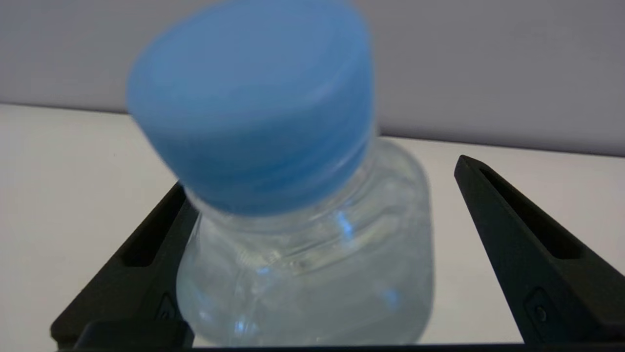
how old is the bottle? Can't tell from a photo.
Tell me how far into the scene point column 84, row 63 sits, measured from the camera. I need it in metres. 0.292 m.
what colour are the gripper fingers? The gripper fingers are black.
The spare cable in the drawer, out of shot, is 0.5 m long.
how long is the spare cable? The spare cable is 0.5 m long.
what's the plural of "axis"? axes
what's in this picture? A close-up of a clear container with a blue cap between two dark gripper fingers, with a pale surface behind it.
